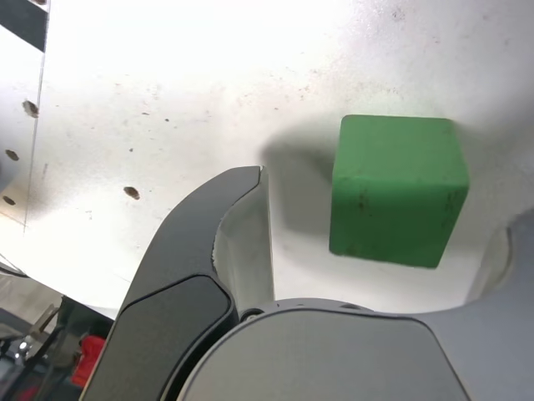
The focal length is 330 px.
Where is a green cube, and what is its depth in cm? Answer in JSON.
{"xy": [401, 177], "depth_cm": 9.9}
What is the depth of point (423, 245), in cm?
11.1
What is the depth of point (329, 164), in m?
0.147
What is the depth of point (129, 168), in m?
0.183
